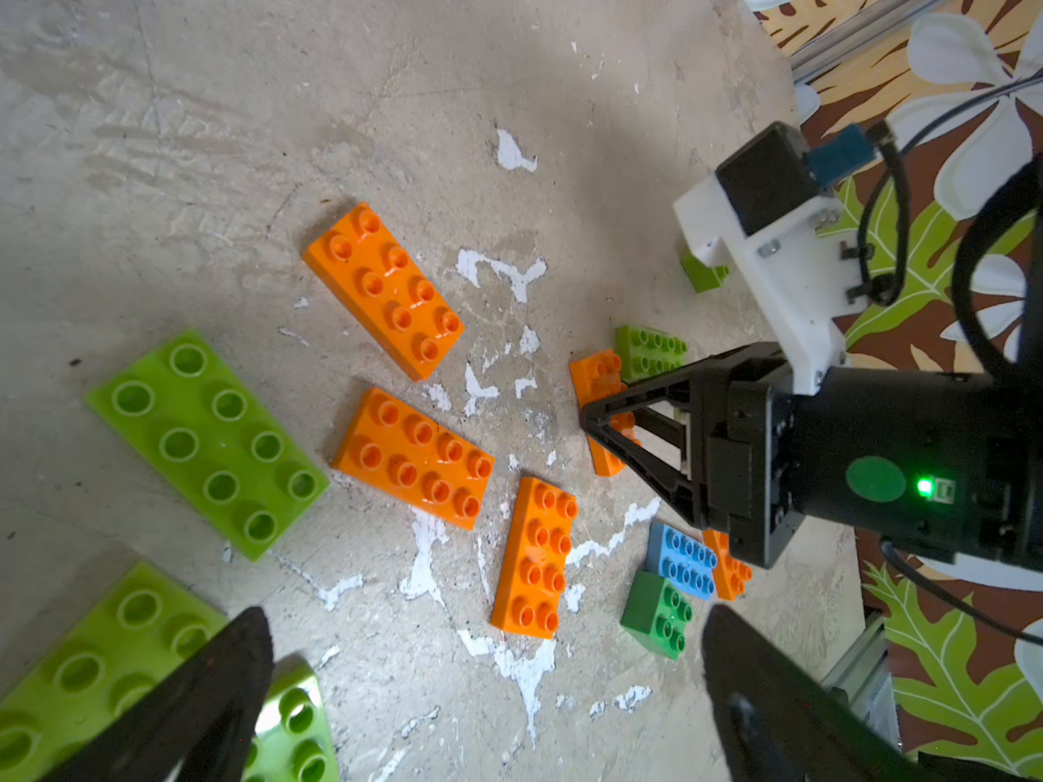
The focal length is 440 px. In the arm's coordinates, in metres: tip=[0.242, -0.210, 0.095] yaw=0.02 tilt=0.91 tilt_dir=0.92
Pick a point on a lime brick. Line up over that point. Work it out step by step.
Lime brick: at (181, 408)
Where the gripper would land: (345, 570)
Error right in the image: about -0.056 m
Error up in the image: about 0.049 m
Image right, in the arm's axes = (cos(yaw), sin(yaw)) = (cos(0.02), sin(0.02)) = (1.000, 0.020)
Image up, in the arm's axes = (-sin(yaw), cos(yaw)) = (-0.020, 1.000)
Move = error right * image right + error up * image up = -0.056 * (1.000, 0.020) + 0.049 * (-0.020, 1.000) = (-0.057, 0.048) m
Target = tip + move = (0.242, -0.210) + (-0.057, 0.048) = (0.185, -0.162) m
Distance to move = sqrt((-0.057)^2 + 0.048^2) = 0.075 m
Lined up to begin with (within 0.02 m)? 0.075 >= 0.02, so no
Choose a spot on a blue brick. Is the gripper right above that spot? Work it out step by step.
Blue brick: at (681, 558)
Where the gripper would land: (345, 570)
Error right in the image: about 0.214 m
Error up in the image: about -0.015 m (measured parallel to the ground, though from here the point appears above the landing spot)
Image right, in the arm's axes = (cos(yaw), sin(yaw)) = (cos(0.02), sin(0.02)) = (1.000, 0.020)
Image up, in the arm's axes = (-sin(yaw), cos(yaw)) = (-0.020, 1.000)
Move = error right * image right + error up * image up = 0.214 * (1.000, 0.020) + (-0.015) * (-0.020, 1.000) = (0.214, -0.011) m
Target = tip + move = (0.242, -0.210) + (0.214, -0.011) = (0.456, -0.221) m
Distance to move = sqrt(0.214^2 + (-0.011)^2) = 0.214 m
Lined up (within 0.02 m)? 0.214 >= 0.02, so no
